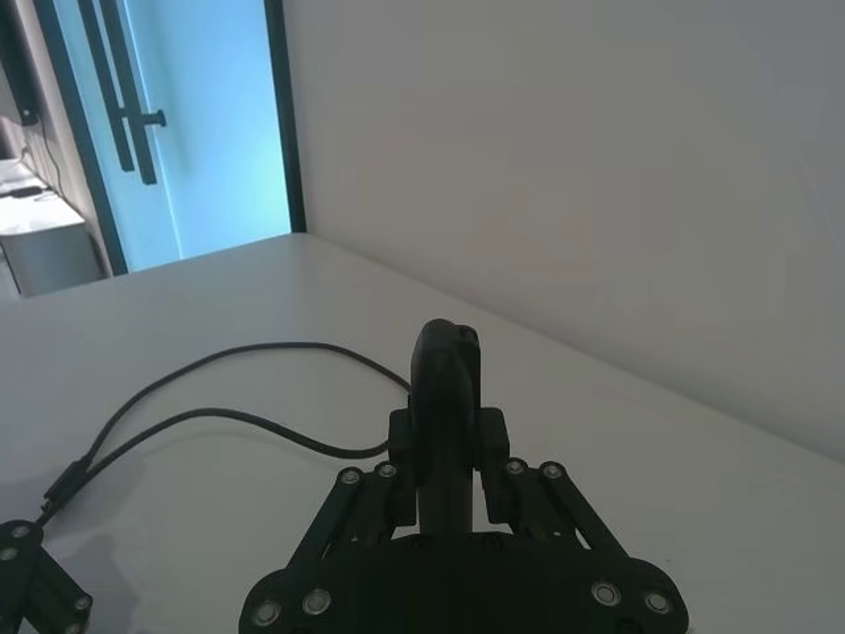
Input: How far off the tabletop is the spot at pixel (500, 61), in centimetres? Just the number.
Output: 21.7
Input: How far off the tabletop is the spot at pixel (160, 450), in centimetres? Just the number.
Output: 0.0
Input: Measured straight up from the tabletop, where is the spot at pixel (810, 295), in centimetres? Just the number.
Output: 9.0
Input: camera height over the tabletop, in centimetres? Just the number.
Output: 22.7
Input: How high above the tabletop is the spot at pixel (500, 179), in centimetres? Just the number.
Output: 12.0
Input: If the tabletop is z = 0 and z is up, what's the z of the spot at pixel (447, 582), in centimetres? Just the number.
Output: 14.4
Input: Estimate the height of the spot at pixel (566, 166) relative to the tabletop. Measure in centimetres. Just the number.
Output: 14.1
